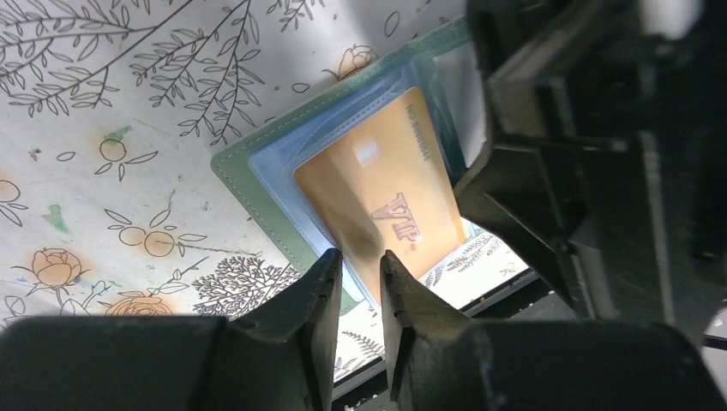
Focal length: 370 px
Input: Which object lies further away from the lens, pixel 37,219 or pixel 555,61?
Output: pixel 37,219
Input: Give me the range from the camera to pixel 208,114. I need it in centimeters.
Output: 13.0
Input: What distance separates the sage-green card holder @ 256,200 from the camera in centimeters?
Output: 15.1
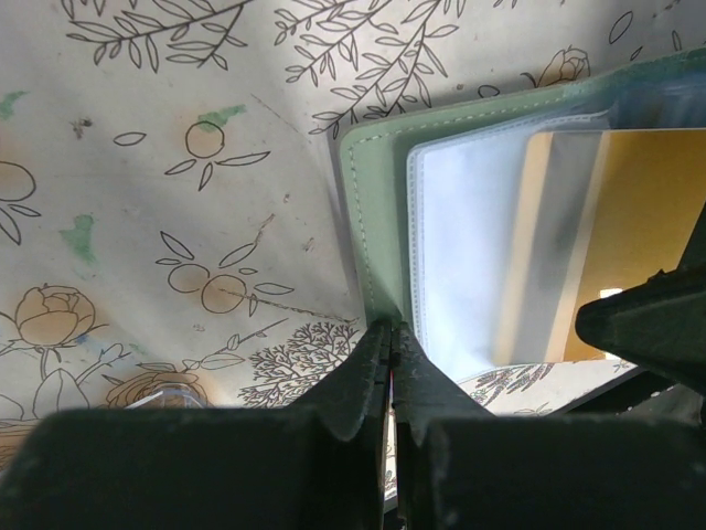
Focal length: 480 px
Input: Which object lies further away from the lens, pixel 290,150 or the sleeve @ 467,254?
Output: sleeve @ 467,254
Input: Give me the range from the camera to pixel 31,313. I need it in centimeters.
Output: 11.8
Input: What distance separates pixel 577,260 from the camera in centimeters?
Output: 13.8
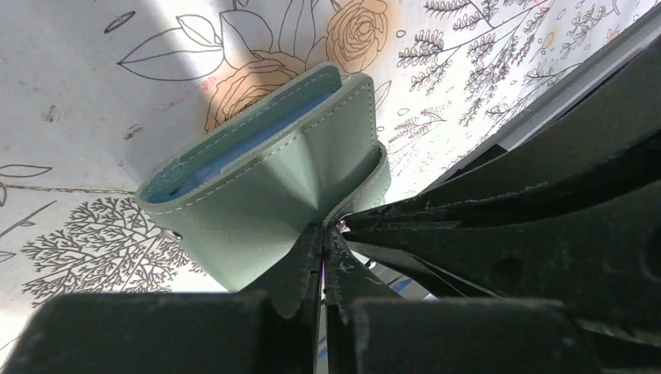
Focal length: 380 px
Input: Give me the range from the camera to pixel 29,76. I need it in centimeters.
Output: 7.9
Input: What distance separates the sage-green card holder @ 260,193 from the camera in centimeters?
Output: 12.1
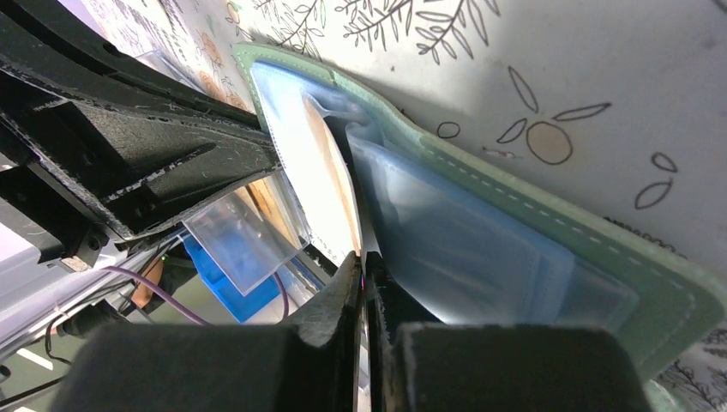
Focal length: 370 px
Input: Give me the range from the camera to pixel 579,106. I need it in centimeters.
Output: 6.1
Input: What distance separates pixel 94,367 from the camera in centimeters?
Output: 3.2
